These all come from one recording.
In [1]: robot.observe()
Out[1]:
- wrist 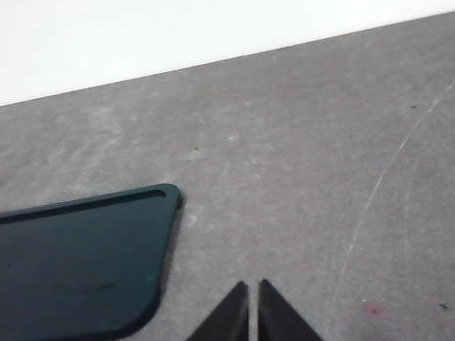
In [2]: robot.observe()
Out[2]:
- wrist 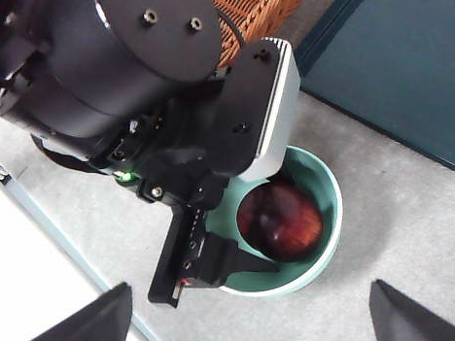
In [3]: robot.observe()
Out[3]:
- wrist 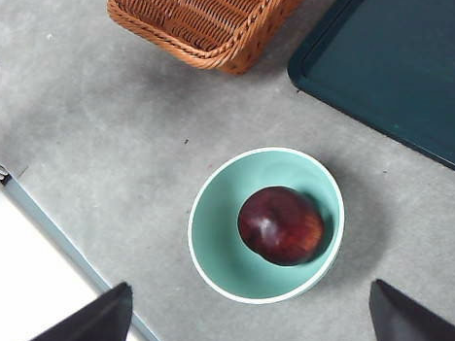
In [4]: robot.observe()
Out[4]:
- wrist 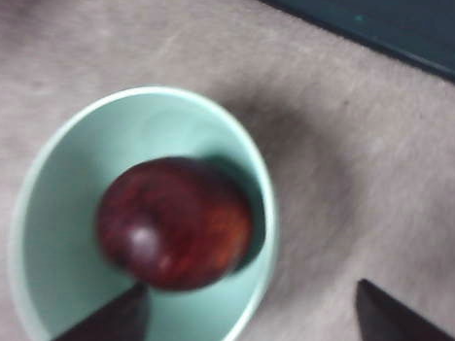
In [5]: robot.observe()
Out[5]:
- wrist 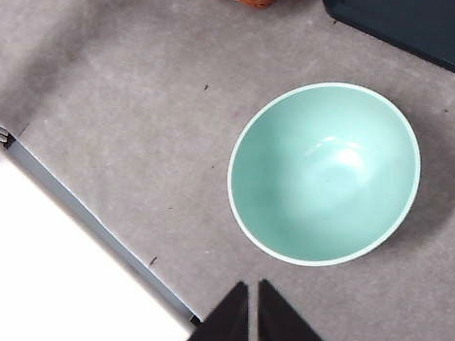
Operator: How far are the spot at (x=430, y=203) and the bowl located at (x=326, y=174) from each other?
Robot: roughly 7.2 cm
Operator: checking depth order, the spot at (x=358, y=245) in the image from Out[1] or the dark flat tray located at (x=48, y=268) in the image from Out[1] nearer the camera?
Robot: the spot at (x=358, y=245) in the image from Out[1]
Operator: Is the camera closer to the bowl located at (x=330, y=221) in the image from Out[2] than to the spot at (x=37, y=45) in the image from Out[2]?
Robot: no
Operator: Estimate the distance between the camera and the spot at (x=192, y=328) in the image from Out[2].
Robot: roughly 36.2 cm
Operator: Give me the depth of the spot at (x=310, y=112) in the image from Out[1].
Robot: roughly 47.2 cm
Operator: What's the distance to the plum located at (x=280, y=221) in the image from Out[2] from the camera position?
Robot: roughly 30.3 cm
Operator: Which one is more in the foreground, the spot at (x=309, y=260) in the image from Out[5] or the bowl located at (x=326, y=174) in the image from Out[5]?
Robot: the spot at (x=309, y=260) in the image from Out[5]
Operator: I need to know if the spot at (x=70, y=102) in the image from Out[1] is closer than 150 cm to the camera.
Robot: yes
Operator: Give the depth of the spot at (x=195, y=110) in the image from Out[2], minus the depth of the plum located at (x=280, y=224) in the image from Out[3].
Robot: -8.5 cm
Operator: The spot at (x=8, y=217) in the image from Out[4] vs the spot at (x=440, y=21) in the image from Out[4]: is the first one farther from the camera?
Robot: yes
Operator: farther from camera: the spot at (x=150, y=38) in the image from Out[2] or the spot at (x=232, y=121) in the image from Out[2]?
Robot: the spot at (x=232, y=121) in the image from Out[2]
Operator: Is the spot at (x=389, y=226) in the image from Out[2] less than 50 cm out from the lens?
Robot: yes
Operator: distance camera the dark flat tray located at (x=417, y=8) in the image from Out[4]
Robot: roughly 20.2 cm
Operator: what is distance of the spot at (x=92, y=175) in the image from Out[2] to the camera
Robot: roughly 47.8 cm
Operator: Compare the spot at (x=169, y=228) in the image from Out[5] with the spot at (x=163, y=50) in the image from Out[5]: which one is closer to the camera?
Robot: the spot at (x=169, y=228) in the image from Out[5]
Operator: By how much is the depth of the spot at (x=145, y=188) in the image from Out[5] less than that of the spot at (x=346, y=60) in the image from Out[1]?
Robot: 19.0 cm
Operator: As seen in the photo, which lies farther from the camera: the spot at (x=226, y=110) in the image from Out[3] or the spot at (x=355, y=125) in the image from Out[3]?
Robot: the spot at (x=226, y=110) in the image from Out[3]
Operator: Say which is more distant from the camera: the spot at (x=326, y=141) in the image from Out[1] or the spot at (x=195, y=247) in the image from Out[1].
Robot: the spot at (x=326, y=141) in the image from Out[1]
